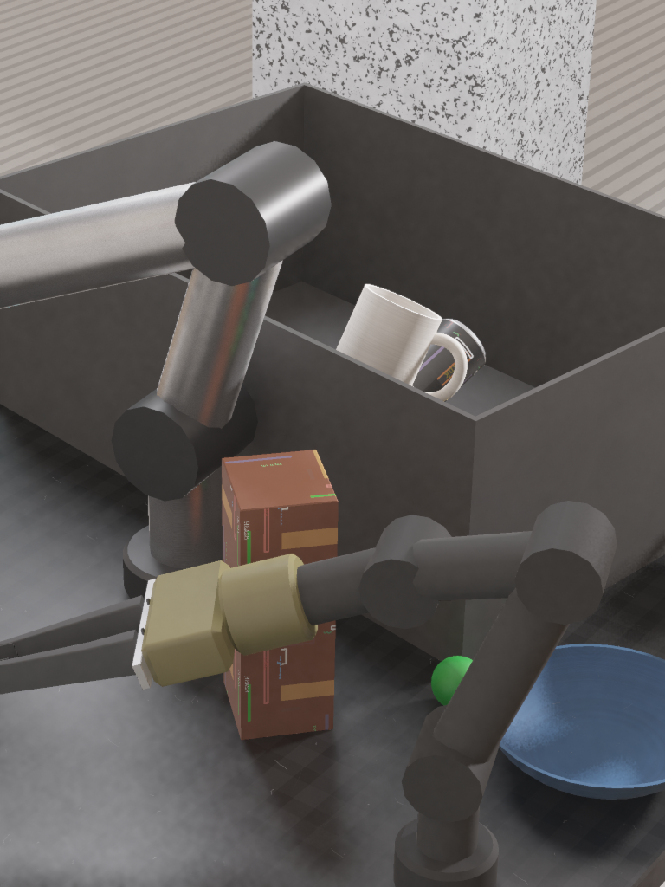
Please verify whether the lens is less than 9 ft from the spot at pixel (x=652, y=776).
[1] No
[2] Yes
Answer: [2]
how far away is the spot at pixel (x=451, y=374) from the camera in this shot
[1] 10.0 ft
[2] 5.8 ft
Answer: [2]
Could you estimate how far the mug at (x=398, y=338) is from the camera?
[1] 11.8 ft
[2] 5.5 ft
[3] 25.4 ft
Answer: [2]
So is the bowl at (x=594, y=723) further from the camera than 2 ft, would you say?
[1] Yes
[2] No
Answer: [1]
